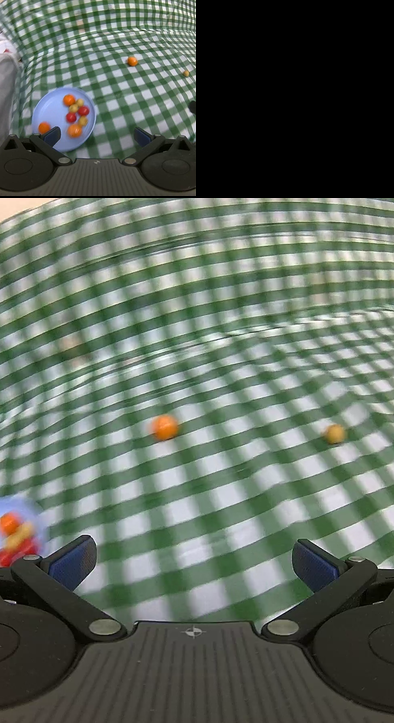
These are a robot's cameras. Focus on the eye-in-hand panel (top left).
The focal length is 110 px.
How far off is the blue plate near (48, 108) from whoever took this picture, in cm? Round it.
33 cm
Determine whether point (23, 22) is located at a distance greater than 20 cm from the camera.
yes
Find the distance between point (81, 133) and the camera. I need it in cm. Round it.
28 cm
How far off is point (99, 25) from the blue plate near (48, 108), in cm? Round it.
49 cm
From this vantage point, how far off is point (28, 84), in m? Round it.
0.39 m
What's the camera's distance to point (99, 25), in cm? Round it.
51 cm
